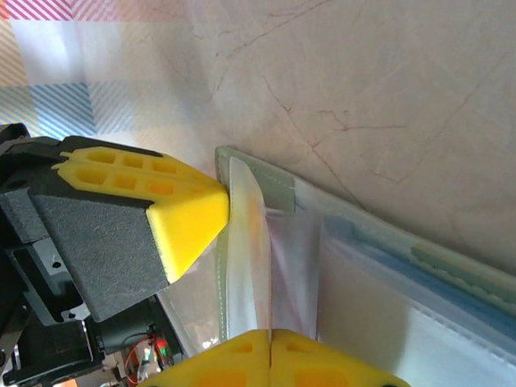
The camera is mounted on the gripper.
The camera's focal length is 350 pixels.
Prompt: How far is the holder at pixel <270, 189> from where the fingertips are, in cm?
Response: 5.0 centimeters

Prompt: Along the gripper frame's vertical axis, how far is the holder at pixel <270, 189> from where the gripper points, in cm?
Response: 2.8 centimeters up

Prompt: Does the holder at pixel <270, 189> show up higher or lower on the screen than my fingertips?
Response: higher

